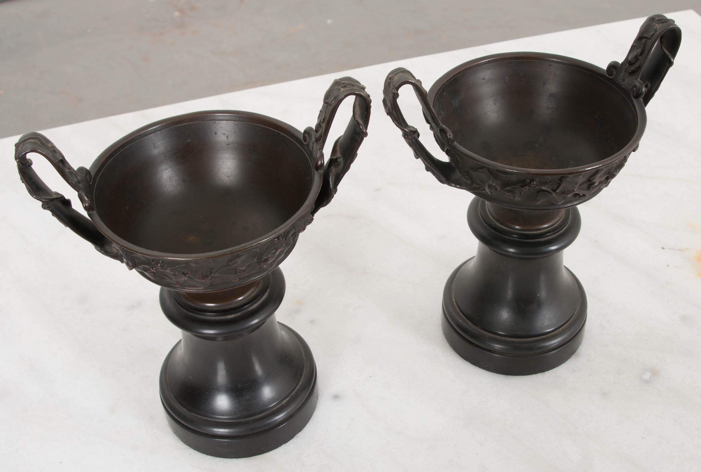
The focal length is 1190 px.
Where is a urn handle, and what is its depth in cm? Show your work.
Position in the image: (343, 141)
Edges: (315, 213), (351, 77)
Span in pixels = √((351 − 315)² + (213 − 77)²) = 141 px
True span ≈ 7.4 cm
Distance = focal length × true span / span in pixels = 1190 × 7.4 / 141 = 62.5 cm
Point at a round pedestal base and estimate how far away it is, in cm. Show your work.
Position in the image: (236, 371)
Edges: (225, 293), (247, 456)
Span in pixels = √((247 − 225)² + (456 − 293)²) = 164 px
True span ≈ 9.5 cm
Distance = focal length × true span / span in pixels = 1190 × 9.5 / 164 = 68.9 cm
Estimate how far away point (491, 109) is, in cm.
74.1
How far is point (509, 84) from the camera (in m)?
0.73
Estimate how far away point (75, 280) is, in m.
0.81
